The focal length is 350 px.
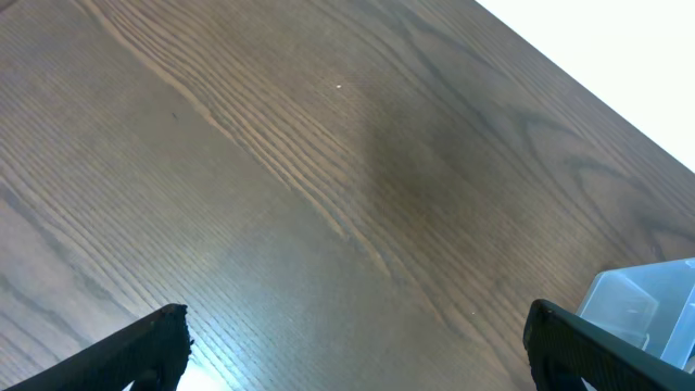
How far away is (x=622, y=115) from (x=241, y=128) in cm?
47.8

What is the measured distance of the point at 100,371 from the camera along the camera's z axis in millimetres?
63

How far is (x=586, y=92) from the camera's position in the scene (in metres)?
0.454

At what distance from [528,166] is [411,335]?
9.47 inches

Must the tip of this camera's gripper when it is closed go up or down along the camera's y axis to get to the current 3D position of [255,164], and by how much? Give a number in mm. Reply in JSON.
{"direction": "up", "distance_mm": 68}

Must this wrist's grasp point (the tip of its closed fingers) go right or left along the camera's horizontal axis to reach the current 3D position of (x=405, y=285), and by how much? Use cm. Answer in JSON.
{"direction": "right", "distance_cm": 6.0}

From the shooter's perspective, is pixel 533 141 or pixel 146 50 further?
pixel 533 141

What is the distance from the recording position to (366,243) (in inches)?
14.77

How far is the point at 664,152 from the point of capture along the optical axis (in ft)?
1.471

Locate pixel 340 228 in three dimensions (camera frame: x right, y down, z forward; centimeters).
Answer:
(-1.0, 3.4, 37.5)

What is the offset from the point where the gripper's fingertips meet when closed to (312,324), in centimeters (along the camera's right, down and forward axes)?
(-3.6, 9.3, 25.5)

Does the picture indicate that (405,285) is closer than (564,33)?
Yes

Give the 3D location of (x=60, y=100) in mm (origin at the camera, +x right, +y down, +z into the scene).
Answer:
(-306, -101, 368)

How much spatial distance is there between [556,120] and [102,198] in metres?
0.525

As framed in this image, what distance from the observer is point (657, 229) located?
0.423 m

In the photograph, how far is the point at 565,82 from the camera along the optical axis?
0.453 meters

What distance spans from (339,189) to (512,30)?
1.042 ft

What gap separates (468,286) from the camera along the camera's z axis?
1.243 feet

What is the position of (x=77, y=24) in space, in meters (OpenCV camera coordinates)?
(-0.304, -0.192, 0.390)

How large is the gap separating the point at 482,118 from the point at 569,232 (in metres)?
0.167

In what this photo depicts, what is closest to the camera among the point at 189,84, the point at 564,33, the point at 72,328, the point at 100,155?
the point at 72,328

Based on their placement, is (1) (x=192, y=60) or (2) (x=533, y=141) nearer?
(1) (x=192, y=60)

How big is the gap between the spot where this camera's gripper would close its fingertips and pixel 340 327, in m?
0.275

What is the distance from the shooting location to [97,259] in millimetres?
339

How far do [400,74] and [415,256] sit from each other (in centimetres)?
21.8

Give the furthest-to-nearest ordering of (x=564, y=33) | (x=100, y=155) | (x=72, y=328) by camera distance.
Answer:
(x=564, y=33) > (x=100, y=155) > (x=72, y=328)

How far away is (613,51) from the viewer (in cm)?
40.0
